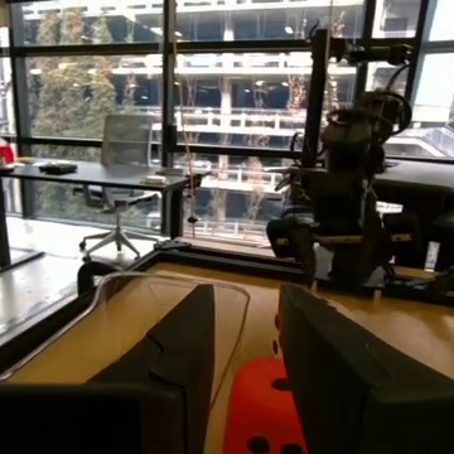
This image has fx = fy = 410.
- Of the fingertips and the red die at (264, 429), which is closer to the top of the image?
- The fingertips
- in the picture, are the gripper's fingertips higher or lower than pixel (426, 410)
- Higher
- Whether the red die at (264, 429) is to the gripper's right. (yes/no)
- Yes
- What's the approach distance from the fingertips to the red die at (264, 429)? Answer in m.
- Around 0.146 m
